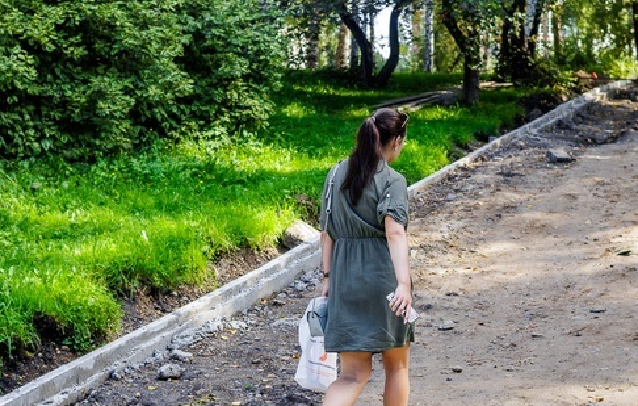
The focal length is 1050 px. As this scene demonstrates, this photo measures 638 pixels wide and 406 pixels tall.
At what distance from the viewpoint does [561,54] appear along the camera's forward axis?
29993 mm

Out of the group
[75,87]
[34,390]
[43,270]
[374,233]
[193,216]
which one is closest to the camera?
[374,233]

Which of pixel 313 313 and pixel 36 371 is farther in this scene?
pixel 36 371

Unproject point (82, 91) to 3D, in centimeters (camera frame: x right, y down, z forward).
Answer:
(-274, -129, 1230)

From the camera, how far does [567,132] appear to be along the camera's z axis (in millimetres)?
18892

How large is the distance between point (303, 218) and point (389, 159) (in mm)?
6295

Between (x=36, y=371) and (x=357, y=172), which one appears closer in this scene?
(x=357, y=172)

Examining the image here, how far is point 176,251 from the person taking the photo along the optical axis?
907 centimetres

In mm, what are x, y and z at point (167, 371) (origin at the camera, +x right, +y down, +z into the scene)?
(-1072, 1188, 7403)

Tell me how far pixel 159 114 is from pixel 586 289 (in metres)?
6.54

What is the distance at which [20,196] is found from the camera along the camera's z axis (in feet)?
34.0

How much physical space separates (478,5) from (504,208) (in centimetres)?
527

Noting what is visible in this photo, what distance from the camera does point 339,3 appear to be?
1732 centimetres

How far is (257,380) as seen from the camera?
7.40 meters

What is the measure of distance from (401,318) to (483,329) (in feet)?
11.4

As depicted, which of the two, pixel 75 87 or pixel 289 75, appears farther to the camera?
pixel 289 75

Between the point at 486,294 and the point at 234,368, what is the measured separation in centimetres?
265

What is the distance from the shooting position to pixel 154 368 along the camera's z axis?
24.8ft

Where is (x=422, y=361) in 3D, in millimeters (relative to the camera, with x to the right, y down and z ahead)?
(756, 1165, 7627)

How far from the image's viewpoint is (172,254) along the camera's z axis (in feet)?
29.4

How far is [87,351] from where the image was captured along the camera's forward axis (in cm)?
746

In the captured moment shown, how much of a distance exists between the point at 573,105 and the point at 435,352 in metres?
14.5

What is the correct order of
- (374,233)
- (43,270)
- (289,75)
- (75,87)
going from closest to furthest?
1. (374,233)
2. (43,270)
3. (75,87)
4. (289,75)
